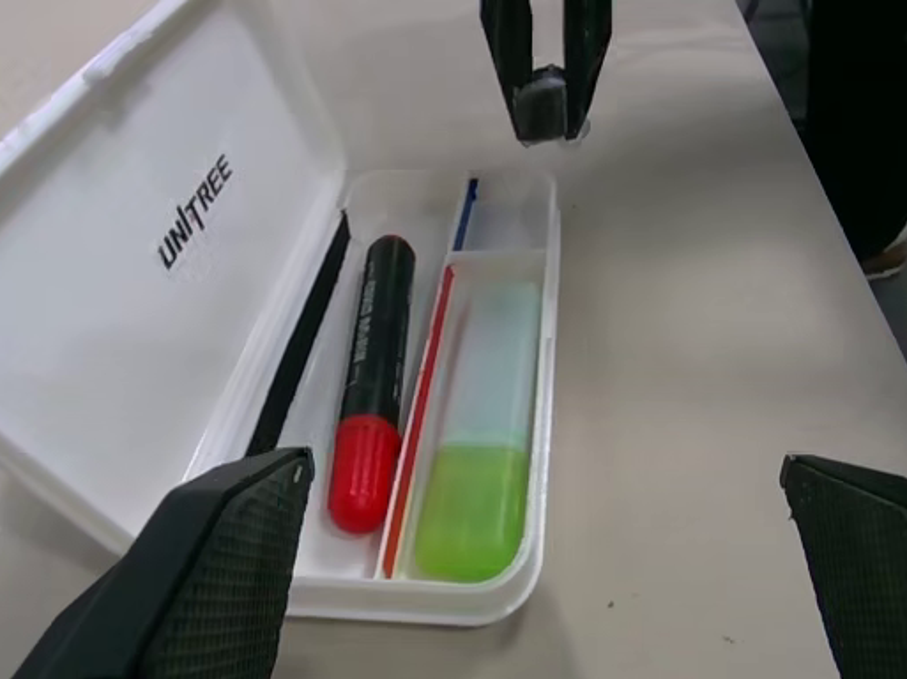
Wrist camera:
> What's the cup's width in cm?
Not in the image.
